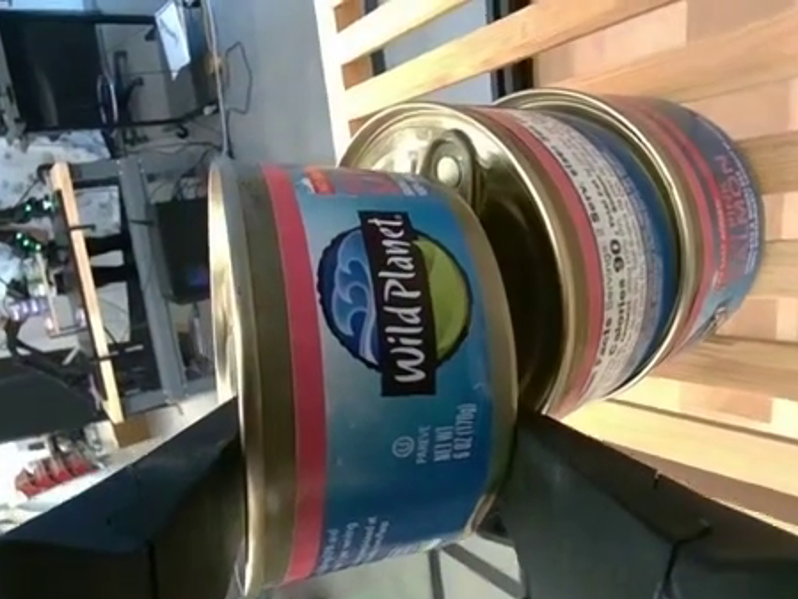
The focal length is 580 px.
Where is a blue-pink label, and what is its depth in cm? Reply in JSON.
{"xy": [395, 427], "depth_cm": 8.5}
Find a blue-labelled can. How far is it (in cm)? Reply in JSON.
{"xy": [363, 340], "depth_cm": 8.3}
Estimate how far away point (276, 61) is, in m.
2.393
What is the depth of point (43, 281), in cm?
315.9
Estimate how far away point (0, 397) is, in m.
3.427
